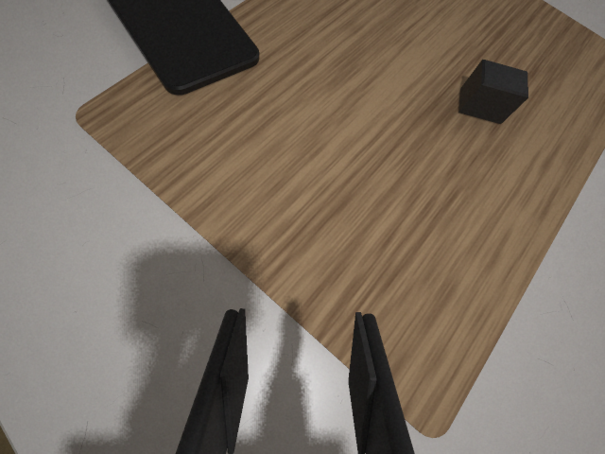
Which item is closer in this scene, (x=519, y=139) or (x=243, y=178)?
(x=243, y=178)

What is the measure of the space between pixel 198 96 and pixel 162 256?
11.8 centimetres

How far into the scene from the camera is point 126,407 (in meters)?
0.170

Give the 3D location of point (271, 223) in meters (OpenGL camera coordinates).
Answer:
(-0.019, 0.002, -0.213)

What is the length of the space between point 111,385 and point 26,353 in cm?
4.6

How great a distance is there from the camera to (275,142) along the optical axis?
0.235 m

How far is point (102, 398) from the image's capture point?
0.558 ft

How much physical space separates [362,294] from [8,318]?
0.193 m

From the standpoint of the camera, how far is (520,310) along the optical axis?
0.701 ft

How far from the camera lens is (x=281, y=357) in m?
0.187

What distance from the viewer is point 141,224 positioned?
0.669ft

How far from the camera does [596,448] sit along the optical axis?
0.623 feet

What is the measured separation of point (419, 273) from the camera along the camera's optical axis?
8.38 inches

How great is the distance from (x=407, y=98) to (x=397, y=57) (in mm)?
43

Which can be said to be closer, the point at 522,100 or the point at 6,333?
the point at 6,333

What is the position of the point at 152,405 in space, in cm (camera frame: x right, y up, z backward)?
(-7.6, -9.0, -17.2)

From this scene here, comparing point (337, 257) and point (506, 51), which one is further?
point (506, 51)

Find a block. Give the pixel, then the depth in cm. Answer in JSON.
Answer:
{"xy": [493, 92], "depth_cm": 23.9}

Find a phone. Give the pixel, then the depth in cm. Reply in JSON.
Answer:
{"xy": [187, 41], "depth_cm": 24.7}
